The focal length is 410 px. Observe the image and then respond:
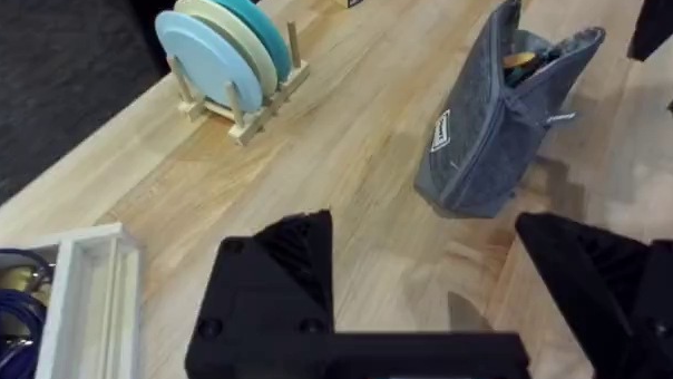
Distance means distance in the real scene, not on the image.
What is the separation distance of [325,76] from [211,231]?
0.22 m

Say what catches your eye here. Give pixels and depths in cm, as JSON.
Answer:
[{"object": "bag", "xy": [505, 118], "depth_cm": 30.9}, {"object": "white tray", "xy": [80, 287], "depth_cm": 29.9}]

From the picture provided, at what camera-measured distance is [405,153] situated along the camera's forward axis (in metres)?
0.40

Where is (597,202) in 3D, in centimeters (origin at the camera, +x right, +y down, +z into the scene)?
(23.3, 1.1, 36.4)

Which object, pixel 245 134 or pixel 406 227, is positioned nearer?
pixel 406 227

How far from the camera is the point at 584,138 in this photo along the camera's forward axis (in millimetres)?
407

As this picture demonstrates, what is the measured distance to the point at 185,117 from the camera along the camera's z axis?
0.43 metres

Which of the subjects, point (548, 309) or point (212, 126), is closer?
point (548, 309)

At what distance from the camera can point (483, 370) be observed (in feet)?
0.29

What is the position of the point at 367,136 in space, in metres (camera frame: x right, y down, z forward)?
(0.031, -0.053, 0.410)

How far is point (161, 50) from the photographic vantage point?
1.46m

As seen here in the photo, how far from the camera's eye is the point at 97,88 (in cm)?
174.9

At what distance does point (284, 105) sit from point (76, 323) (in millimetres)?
272

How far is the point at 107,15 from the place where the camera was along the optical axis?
206.2cm

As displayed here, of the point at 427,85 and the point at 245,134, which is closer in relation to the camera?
the point at 245,134

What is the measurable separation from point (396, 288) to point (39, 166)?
1.66 metres

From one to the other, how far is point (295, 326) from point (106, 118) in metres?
1.82

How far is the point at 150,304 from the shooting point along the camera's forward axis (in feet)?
1.03
